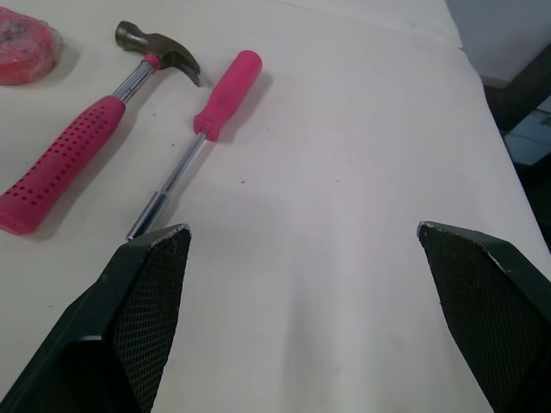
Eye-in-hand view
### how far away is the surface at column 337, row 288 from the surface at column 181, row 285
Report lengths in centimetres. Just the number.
11

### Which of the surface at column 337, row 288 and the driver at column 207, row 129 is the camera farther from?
driver at column 207, row 129

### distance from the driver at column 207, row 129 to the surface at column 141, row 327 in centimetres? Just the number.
17

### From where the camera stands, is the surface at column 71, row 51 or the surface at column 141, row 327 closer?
surface at column 141, row 327

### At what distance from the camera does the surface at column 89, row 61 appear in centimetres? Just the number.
24

